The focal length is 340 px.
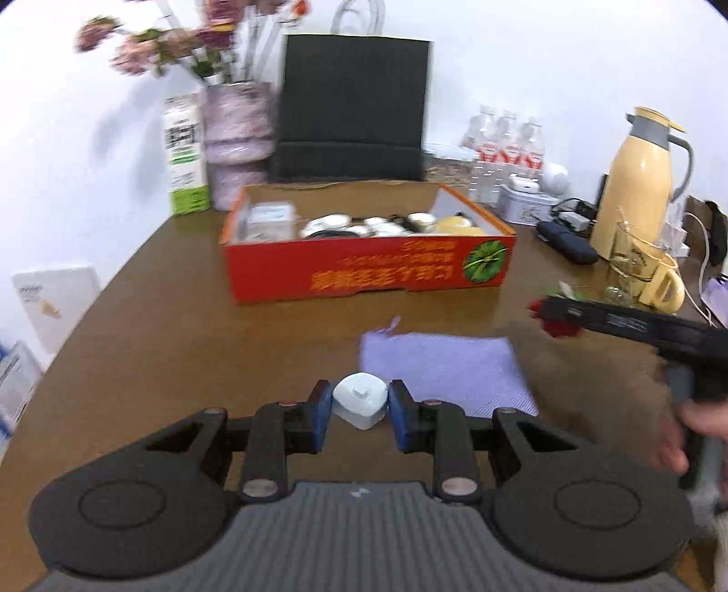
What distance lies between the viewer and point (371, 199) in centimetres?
52.7

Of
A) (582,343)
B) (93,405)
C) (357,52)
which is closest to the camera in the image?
(93,405)

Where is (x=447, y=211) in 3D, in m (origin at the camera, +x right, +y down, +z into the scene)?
(0.138, -0.147, 0.517)

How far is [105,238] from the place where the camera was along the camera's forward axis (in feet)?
2.177

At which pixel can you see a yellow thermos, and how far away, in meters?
[639, 182], 0.406 meters

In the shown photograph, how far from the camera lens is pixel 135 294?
34.5 cm

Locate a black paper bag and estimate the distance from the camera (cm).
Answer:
(352, 104), 49.1 cm

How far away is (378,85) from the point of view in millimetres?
474

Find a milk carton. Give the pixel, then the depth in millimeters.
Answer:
(184, 154), 511 millimeters

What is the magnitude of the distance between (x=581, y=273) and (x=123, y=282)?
2.175 ft

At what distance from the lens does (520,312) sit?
0.356m

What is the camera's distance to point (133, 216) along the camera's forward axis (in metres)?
0.647

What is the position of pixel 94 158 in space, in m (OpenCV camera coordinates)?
(-0.616, -0.338, 0.550)

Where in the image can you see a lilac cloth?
(444, 370)

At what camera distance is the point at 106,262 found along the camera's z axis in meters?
0.698

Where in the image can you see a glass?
(630, 269)

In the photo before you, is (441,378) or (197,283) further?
(197,283)

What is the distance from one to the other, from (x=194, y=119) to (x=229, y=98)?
0.089 m

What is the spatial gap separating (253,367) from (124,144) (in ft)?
2.147

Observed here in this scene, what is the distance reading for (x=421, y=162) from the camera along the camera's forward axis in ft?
1.809

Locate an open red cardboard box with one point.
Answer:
(364, 269)

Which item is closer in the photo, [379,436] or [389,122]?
[379,436]

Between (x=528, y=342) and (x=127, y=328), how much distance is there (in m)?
0.412
